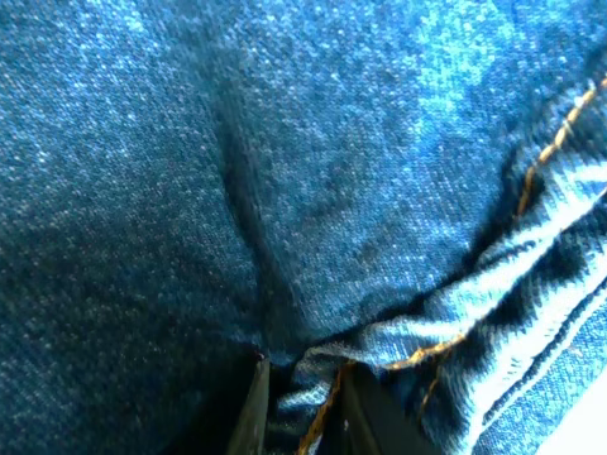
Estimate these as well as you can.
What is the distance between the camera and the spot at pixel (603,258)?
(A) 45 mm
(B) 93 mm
(B)

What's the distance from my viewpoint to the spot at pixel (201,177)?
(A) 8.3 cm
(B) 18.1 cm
(A)

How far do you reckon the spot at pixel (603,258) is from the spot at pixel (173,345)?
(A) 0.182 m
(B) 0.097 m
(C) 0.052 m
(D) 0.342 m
(B)

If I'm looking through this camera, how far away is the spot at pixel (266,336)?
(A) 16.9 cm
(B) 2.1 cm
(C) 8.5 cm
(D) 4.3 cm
(C)

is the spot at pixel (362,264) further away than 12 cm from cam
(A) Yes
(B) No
(B)

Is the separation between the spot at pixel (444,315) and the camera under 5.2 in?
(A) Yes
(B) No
(A)

